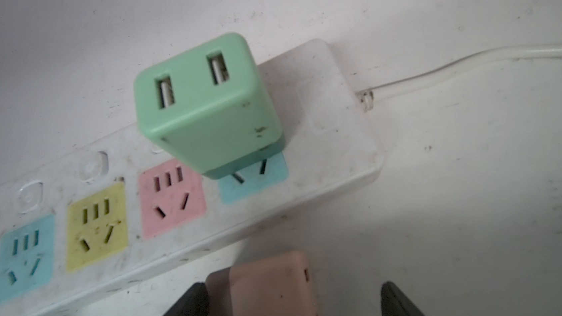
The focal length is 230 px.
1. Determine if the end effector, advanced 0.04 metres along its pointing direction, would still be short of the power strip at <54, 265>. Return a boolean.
false
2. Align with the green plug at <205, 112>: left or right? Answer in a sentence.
To reach the green plug at <205, 112>, the hand has to go left.
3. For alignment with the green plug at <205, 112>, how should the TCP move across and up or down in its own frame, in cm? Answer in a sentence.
To center the green plug at <205, 112> on the tool axis, the gripper moves 2.5 centimetres to the left and 7.0 centimetres up.
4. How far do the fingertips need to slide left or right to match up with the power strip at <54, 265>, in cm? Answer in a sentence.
Taken left-right from the claw, the power strip at <54, 265> is located 11.9 centimetres to the left.
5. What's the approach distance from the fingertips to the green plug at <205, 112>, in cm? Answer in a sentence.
For the fingertips to be even with the green plug at <205, 112>, the arm must advance 0.5 centimetres.
